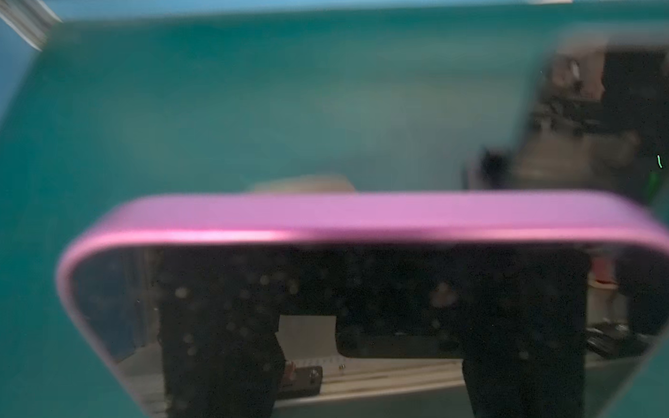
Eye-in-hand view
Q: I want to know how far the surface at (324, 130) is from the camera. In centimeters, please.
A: About 29.5 centimeters from the camera.
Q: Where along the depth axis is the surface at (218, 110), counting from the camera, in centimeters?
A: I'd estimate 32.6 centimeters.
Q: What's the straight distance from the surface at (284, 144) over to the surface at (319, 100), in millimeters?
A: About 53 millimeters apart.
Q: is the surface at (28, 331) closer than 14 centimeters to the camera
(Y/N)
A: N
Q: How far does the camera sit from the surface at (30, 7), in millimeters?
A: Its depth is about 420 millimeters.
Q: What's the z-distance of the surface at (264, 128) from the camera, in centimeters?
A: Roughly 30.7 centimeters.
